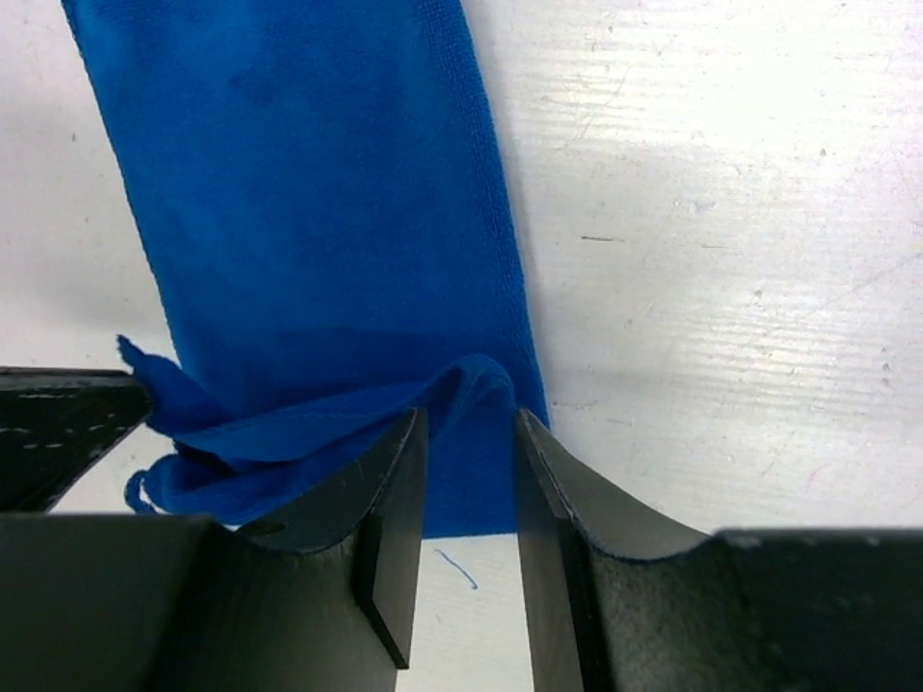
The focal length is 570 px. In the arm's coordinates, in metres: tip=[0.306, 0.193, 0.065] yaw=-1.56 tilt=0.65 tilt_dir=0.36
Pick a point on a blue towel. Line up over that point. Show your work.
Blue towel: at (306, 143)
Going straight down, the gripper lands at: (501, 375)
Gap right in the image ≈ -0.067 m
Gap up in the image ≈ 0.075 m
Image right, in the arm's axes = (cos(yaw), sin(yaw)) = (cos(-1.56), sin(-1.56)) = (0.011, -1.000)
Image up, in the arm's axes = (-sin(yaw), cos(yaw)) = (1.000, 0.011)
Move = gap right × image right + gap up × image up = -0.067 × (0.011, -1.000) + 0.075 × (1.000, 0.011) = (0.074, 0.068) m
New position = tip + move = (0.306, 0.193) + (0.074, 0.068) = (0.380, 0.261) m
Distance to move = √(0.074² + 0.068²) = 0.100 m
Lined up before the move (within 0.02 m)? 0.100 ≥ 0.02, so no
